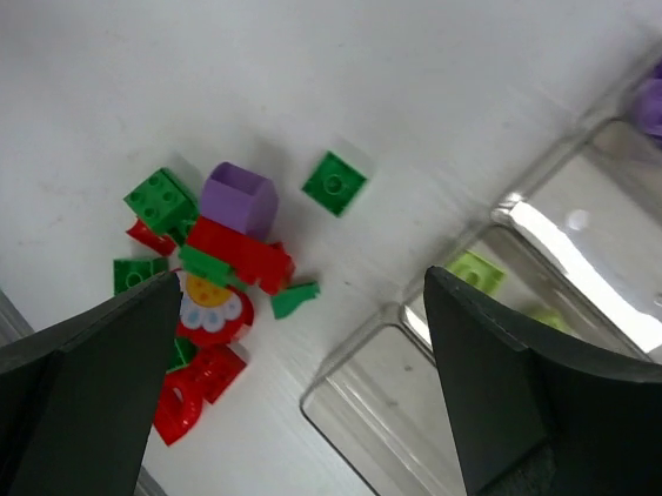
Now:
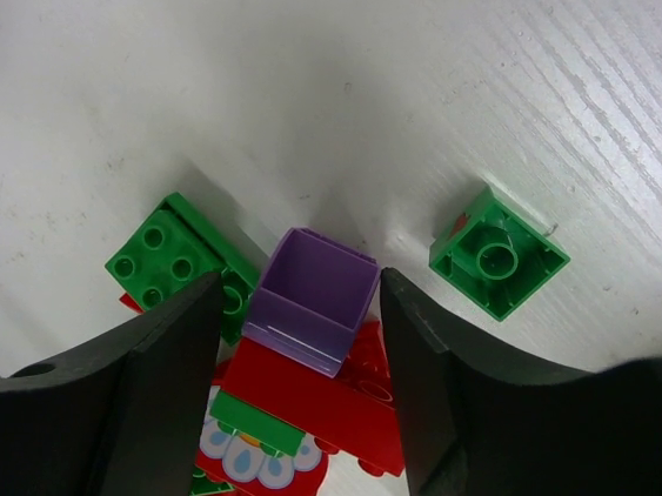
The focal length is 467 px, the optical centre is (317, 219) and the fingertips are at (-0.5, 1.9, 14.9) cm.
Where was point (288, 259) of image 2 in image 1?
[223, 172]
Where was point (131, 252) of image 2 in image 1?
[140, 189]
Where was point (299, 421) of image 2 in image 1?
[226, 257]
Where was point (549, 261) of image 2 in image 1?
[357, 181]
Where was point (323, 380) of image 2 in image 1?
[239, 236]
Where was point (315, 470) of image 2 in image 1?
[237, 319]
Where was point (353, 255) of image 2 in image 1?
[255, 175]
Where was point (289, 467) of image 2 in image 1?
[222, 317]
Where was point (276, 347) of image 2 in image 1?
[215, 218]
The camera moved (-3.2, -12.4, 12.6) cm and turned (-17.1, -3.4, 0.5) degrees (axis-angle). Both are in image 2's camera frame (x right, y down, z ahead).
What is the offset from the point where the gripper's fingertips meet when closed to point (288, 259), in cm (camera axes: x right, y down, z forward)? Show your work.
Same point in image 1: (223, 172)
Lens distortion: small
Without the rotation = (223, 172) rotated by (17.1, 3.4, -0.5) degrees = (244, 24)
Parallax in y = 24 - 259 = -235 px
Pixels from centre = 24 - 219 = -195 px
Depth = (focal length * move down - pixels from centre * move ahead) / parallax = (467 * (-12.4) - (-195) * 12.6) / (-235) = (-5790.8 - (-2457)) / (-235) = -3333.8 / (-235) = 14.2 cm
Right of the camera = (x - centre x) * depth / focal length = (288 - 317) * 14.2 / 467 = -0.9 cm
Down from the camera = (y - centre y) * depth / focal length = (259 - 219) * 14.2 / 467 = 1.2 cm
Offset = (right, down, depth) - fingertips = (-0.9, 1.2, 14.2) - (-0.5, 1.9, 14.9) = (-0.4, -0.7, -0.7) cm
Would closing now pinch that exact spot? maybe
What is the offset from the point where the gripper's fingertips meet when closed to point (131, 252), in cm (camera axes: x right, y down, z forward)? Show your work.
Same point in image 1: (140, 189)
Lens distortion: small
Without the rotation = (140, 189) rotated by (17.1, 3.4, -0.5) degrees = (160, 46)
Parallax in y = 46 - 252 = -206 px
Pixels from centre = 46 - 219 = -173 px
Depth = (focal length * move down - pixels from centre * move ahead) / parallax = (467 * (-12.4) - (-173) * 12.6) / (-206) = (-5790.8 - (-2179.8)) / (-206) = -3611 / (-206) = 17.5 cm
Right of the camera = (x - centre x) * depth / focal length = (131 - 317) * 17.5 / 467 = -7.0 cm
Down from the camera = (y - centre y) * depth / focal length = (252 - 219) * 17.5 / 467 = 1.2 cm
Offset = (right, down, depth) - fingertips = (-7.0, 1.2, 17.5) - (-0.5, 1.9, 14.9) = (-6.5, -0.7, 2.6) cm
Would closing now pinch that exact spot? no
